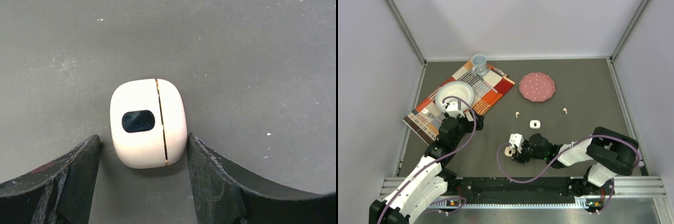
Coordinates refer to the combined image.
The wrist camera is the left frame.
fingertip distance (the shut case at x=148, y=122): 2.4 cm
